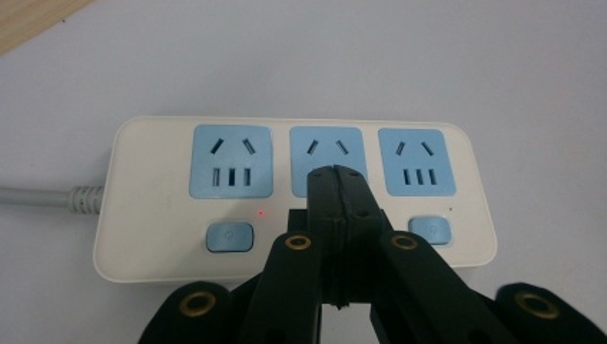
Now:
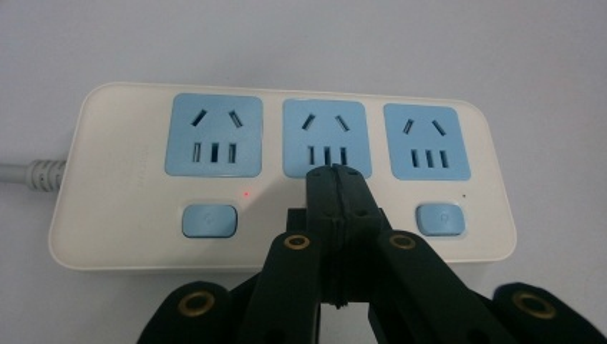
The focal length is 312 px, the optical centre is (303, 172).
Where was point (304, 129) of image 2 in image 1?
[309, 154]
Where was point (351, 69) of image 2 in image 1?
[348, 93]
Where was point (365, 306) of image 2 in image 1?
[367, 307]
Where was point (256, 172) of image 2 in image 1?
[269, 193]
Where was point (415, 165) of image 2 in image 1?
[407, 183]
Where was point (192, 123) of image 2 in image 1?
[211, 151]
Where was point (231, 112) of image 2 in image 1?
[244, 140]
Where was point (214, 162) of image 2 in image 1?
[231, 185]
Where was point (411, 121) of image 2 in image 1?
[403, 143]
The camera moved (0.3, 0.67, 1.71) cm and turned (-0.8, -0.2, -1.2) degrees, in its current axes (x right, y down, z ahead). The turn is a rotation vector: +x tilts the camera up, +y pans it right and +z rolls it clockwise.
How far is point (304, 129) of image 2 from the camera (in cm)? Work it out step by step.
Match in image 1: (309, 154)
Lens distortion: small
With the camera's turn undone = (309, 154) rotated by (0.8, 0.2, 1.2) degrees = (311, 150)
Shift in y = 150 - 129 = 21 px
Pixels from centre = 150 - 172 = -22 px
Depth = (focal length * move down - pixels from centre * move ahead) / shift = (312 * 0.67 - (-22) * 1.71) / 21 = (209.04 - (-37.62)) / 21 = 246.66 / 21 = 11.7 cm
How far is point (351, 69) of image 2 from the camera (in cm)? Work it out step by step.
Match in image 1: (348, 93)
Lens distortion: small
With the camera's turn undone = (348, 93) rotated by (0.8, 0.2, 1.2) degrees = (351, 89)
Shift in y = 89 - 69 = 20 px
Pixels from centre = 89 - 172 = -83 px
Depth = (focal length * move down - pixels from centre * move ahead) / shift = (312 * 0.67 - (-83) * 1.71) / 20 = (209.04 - (-141.93)) / 20 = 350.97 / 20 = 17.5 cm
